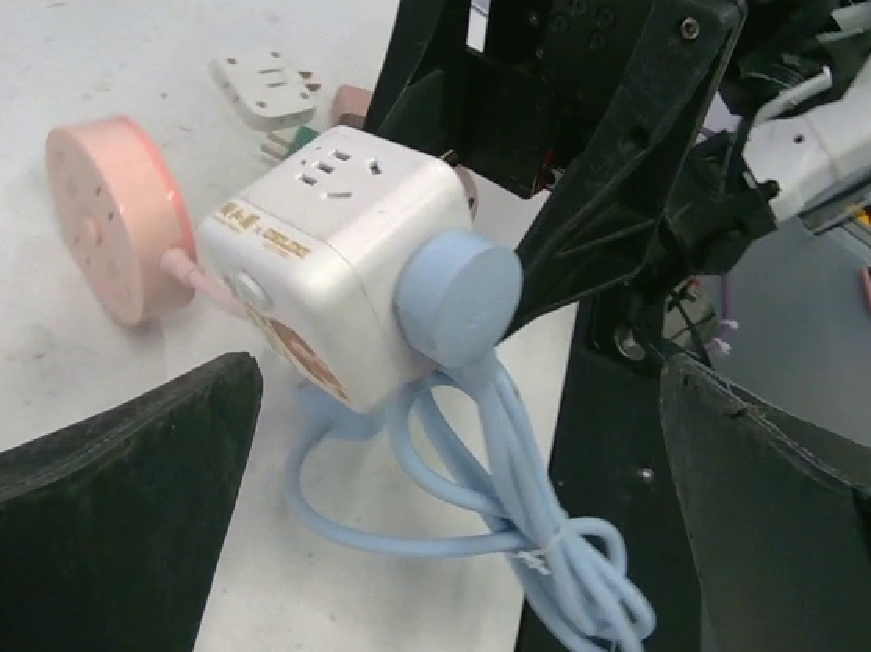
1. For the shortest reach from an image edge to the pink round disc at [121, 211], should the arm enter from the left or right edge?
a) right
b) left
b
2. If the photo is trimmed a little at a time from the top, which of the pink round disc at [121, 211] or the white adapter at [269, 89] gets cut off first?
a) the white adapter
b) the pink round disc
a
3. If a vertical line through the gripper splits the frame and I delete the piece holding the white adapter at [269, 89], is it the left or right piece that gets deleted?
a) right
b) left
b
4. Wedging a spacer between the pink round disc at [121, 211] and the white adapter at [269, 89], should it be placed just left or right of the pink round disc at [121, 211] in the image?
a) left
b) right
b
